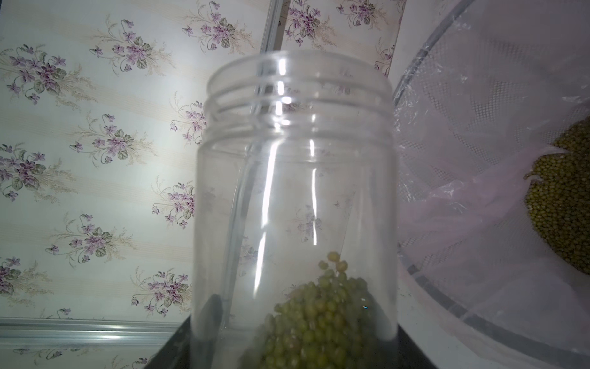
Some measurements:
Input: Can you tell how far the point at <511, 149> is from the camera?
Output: 0.259 m
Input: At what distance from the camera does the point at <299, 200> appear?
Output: 0.137 m
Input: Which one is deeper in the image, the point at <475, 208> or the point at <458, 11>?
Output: the point at <475, 208>
